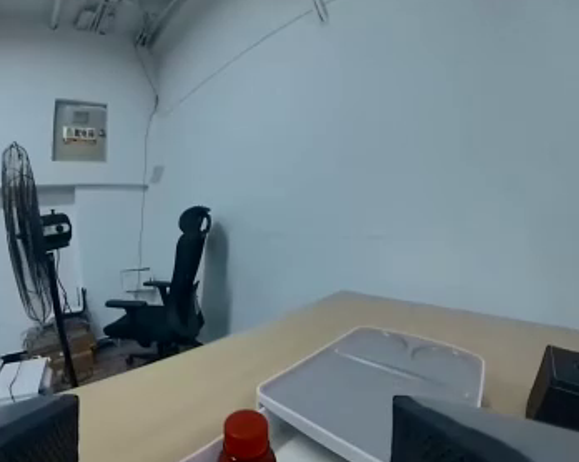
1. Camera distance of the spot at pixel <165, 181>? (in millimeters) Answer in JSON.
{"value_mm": 1950}
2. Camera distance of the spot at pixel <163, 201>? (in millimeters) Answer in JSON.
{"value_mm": 1979}
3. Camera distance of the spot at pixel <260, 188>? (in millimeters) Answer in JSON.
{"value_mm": 1349}
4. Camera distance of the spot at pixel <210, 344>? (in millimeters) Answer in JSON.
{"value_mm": 477}
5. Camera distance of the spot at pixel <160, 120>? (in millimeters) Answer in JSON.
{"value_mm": 2007}
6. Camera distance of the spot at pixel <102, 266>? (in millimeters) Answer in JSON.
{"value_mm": 1716}
